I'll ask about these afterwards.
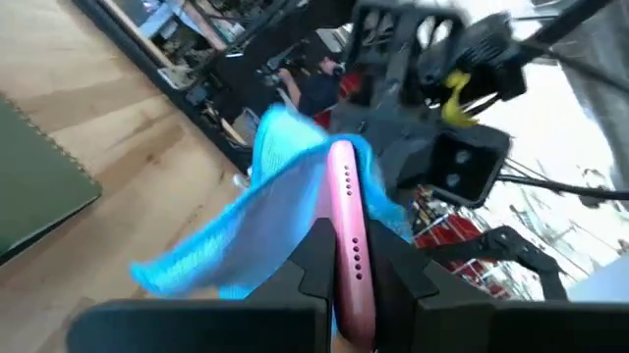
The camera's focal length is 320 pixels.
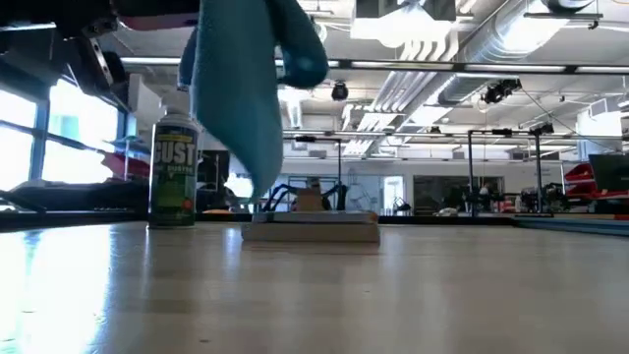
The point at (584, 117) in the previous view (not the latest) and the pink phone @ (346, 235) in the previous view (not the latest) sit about 11.6 feet from each other.
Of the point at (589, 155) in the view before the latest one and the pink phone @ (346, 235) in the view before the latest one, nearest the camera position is the pink phone @ (346, 235) in the view before the latest one.
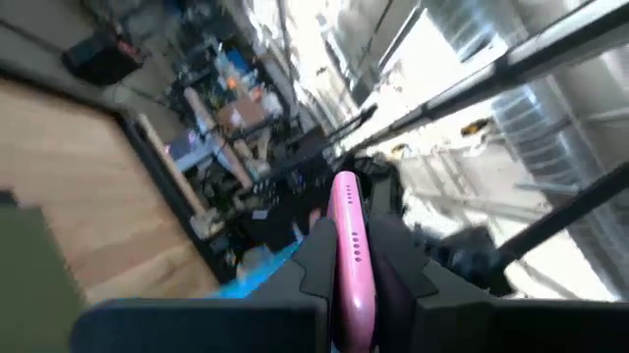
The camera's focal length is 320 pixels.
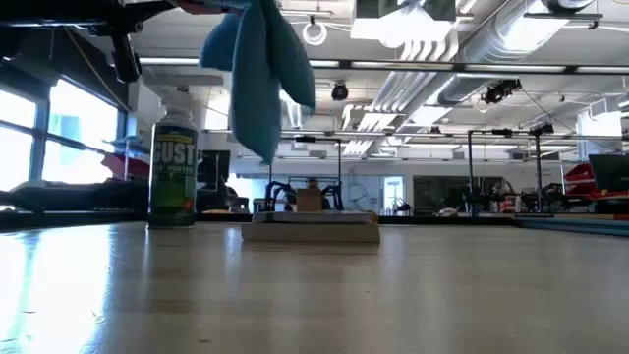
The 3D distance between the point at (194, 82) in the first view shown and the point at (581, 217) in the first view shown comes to 12.7 feet.
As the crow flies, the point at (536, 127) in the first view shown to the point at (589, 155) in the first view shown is 1.8 feet.
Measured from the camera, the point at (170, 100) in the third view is 13.0 feet away.
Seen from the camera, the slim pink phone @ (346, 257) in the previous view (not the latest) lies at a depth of 0.3 feet.
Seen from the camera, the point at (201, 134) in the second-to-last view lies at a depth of 6.9 feet.
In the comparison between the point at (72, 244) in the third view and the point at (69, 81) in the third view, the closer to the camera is the point at (72, 244) in the third view.
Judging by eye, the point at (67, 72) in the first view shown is 1.5 feet from the camera.
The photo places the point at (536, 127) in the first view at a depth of 10.3 feet.
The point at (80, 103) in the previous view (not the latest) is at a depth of 1.9 feet.
